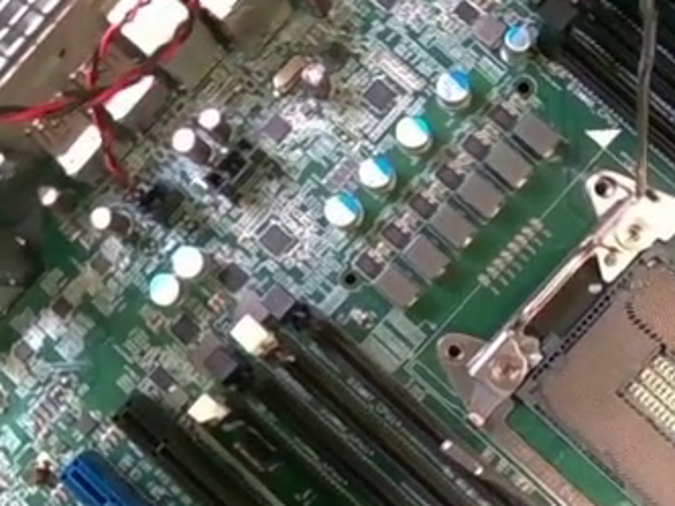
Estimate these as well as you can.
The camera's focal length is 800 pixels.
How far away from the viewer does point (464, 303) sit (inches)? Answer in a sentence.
Point (464, 303) sits 8.0 in from the camera.
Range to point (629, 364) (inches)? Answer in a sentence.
The depth of point (629, 364) is 7.7 in.
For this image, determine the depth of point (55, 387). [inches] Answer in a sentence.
Looking through the camera, point (55, 387) is about 8.6 in away.
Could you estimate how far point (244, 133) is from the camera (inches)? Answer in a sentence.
Relative to the camera, point (244, 133) sits at a depth of 8.5 in.
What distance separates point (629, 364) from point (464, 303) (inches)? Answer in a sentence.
The actual distance between point (629, 364) and point (464, 303) is close to 1.7 in.
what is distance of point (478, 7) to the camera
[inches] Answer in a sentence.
Point (478, 7) lies at roughly 8.3 in from the camera.
